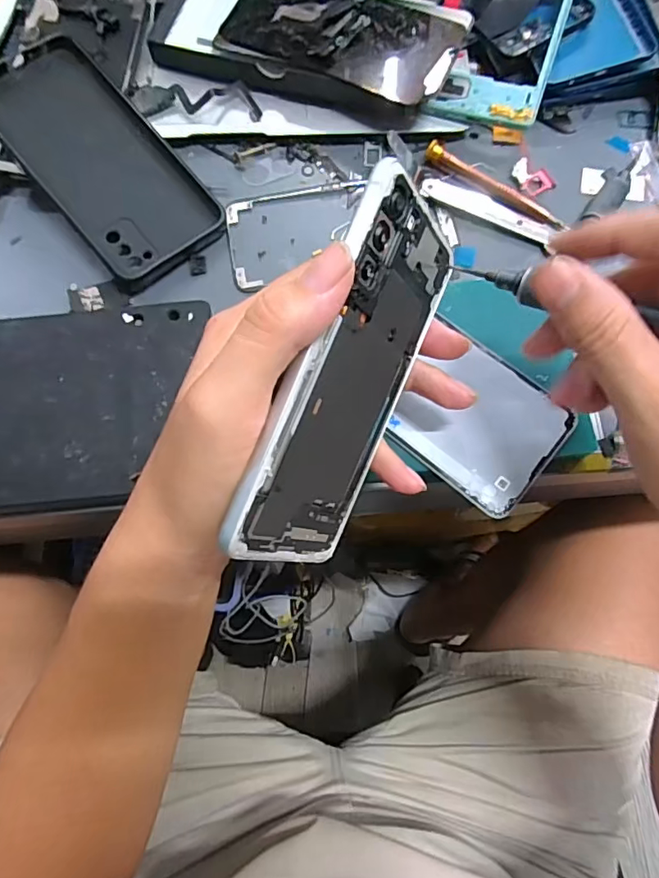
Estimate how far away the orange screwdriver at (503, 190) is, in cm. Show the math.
Opposite edges: (427, 149), (560, 230)
Actual span across the line of sight ≈ 9.9 cm
Span in the image = √((560 − 427)² + (230 − 149)²) = 156 px
Focal length ≈ 520 px
Depth = focal length × actual span ÷ span in the image = 520 × 9.9 ÷ 156 = 33.0 cm
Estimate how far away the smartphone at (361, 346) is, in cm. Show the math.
Opposite edges: (402, 165), (236, 561)
Actual span across the line of sight ≈ 17.5 cm
Span in the image = √((402 − 236)² + (561 − 165)²) = 429 px
Depth = focal length × actual span ÷ span in the image = 520 × 17.5 ÷ 429 = 21.2 cm
